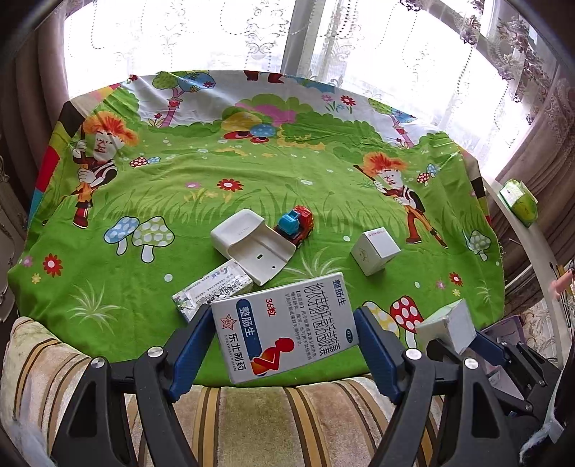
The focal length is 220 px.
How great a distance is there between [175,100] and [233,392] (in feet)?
1.885

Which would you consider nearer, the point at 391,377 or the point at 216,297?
the point at 391,377

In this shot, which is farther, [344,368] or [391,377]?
[344,368]

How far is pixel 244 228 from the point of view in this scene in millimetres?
246

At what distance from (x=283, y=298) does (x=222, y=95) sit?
525mm

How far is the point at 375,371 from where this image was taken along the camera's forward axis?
7.8 cm

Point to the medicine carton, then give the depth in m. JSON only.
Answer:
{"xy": [283, 332], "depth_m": 0.096}

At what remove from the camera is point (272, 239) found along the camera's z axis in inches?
10.38

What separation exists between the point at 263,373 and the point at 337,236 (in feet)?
0.775

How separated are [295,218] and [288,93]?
41.7cm

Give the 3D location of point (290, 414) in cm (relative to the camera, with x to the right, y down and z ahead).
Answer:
(0.5, 11.5, 12.3)

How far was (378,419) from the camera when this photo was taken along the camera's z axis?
0.113m

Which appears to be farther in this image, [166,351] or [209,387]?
[209,387]

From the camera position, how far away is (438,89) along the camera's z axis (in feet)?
1.424

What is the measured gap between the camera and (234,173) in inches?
13.68

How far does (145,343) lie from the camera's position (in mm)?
169

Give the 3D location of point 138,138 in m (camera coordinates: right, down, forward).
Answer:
(-0.296, -0.226, 0.341)

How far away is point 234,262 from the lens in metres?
0.218
